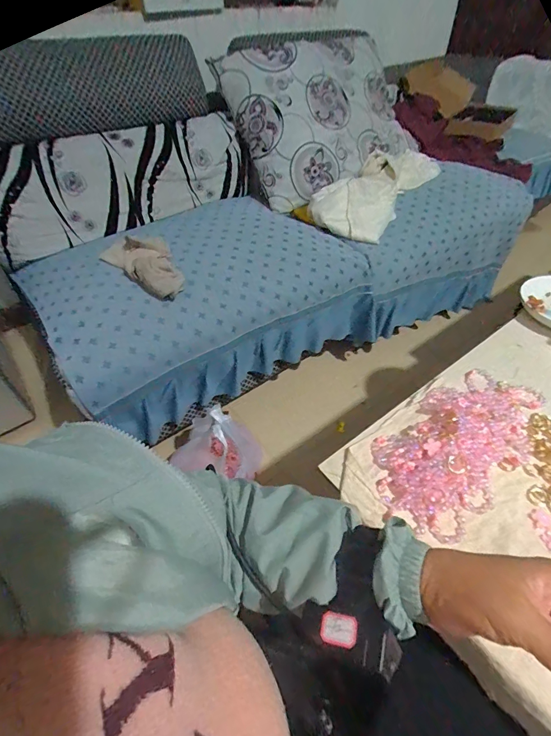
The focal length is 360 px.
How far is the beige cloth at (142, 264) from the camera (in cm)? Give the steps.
Endpoints: (115, 243), (181, 291)
Physical span ≈ 21.2 cm
Span in pixels = sqrt((181 - 115)^2 + (291 - 243)^2) = 82 px
Distance from the camera = focal length * physical span / span in pixels = 360 * 21.2 / 82 = 93.1 cm
